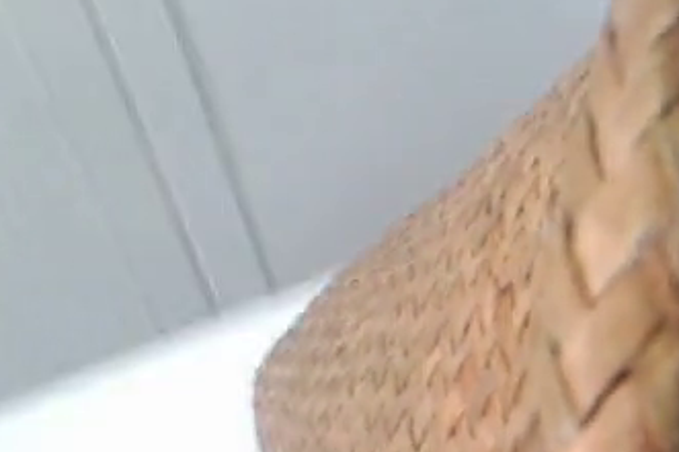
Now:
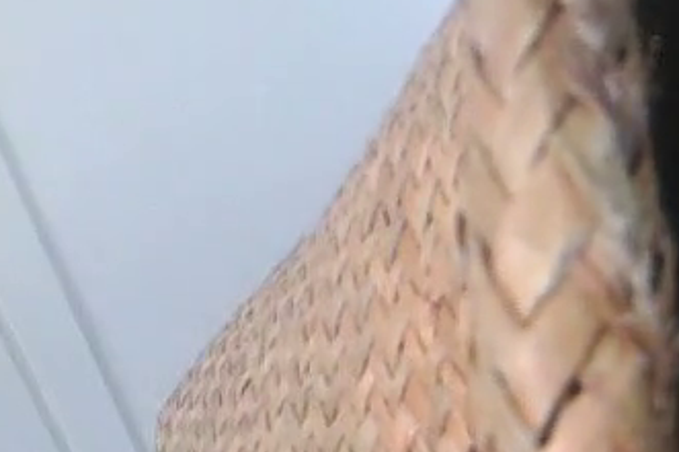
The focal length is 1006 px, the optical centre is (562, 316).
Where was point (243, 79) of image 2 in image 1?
out of view
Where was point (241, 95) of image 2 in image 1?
out of view
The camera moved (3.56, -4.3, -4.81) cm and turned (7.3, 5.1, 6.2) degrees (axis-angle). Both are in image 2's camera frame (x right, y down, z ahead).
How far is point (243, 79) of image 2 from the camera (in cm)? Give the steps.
In image 1: out of view, so can't triangulate
Estimated depth ≈ 84.9 cm
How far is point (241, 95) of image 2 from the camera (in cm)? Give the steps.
In image 1: out of view, so can't triangulate
Estimated depth ≈ 84.9 cm
